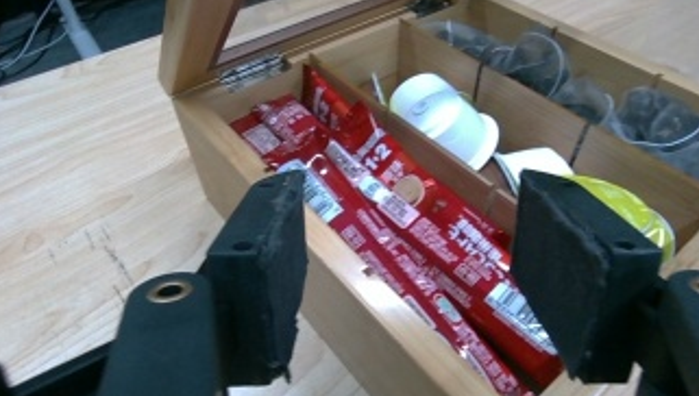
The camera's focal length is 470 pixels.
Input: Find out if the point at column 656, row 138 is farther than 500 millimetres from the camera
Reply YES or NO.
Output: NO.
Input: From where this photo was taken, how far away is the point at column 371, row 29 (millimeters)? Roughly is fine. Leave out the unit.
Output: 295
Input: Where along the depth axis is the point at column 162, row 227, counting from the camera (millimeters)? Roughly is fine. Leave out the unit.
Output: 284
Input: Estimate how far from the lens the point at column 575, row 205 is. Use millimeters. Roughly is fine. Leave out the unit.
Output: 88
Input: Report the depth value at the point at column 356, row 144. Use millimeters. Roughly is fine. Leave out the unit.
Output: 225
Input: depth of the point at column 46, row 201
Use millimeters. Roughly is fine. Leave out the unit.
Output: 303
